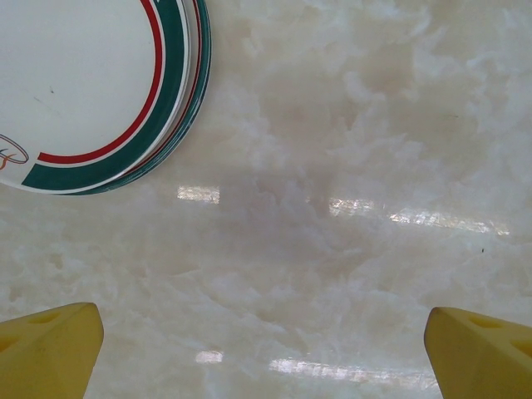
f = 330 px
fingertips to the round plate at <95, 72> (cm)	21
